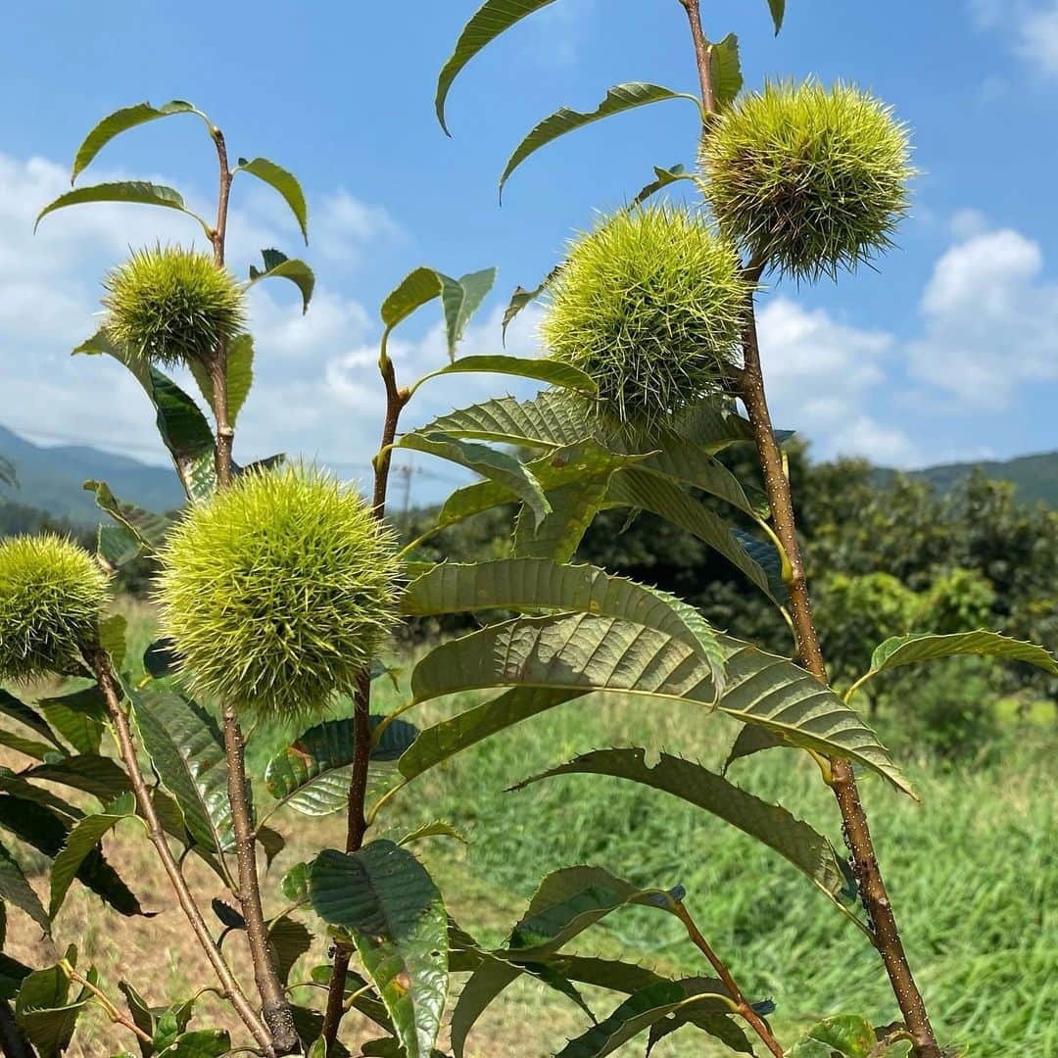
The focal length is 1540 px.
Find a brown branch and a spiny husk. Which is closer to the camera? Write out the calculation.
Brown branch: at (234, 729), depth: about 54.1 cm
Spiny husk: at (278, 591), depth: about 48.0 cm
Compare the depths: 48.0 < 54.1
Closer: spiny husk
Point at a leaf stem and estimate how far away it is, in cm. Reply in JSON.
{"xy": [104, 1002], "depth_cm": 58.2}
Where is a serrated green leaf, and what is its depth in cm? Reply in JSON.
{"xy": [657, 677], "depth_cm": 48.1}
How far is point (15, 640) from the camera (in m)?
0.597
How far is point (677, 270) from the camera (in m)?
0.547
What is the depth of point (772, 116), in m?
0.560
